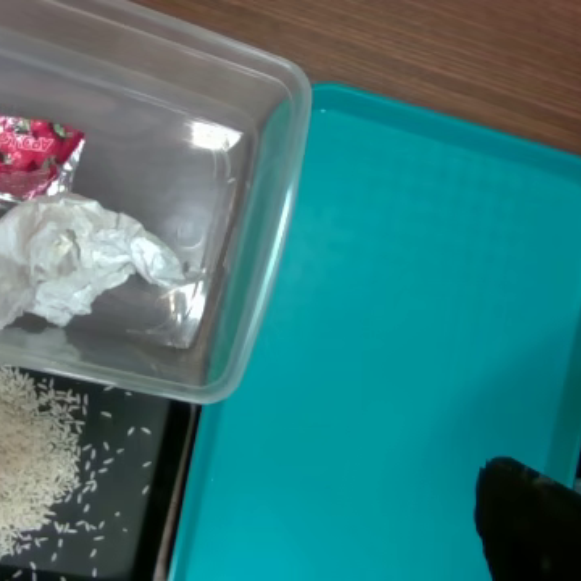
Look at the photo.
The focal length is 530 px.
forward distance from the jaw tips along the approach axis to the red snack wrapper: 260 millimeters.
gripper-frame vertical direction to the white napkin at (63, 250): Down.
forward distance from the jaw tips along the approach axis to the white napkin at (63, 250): 230 millimeters.
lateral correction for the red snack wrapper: 142 millimeters to the left.
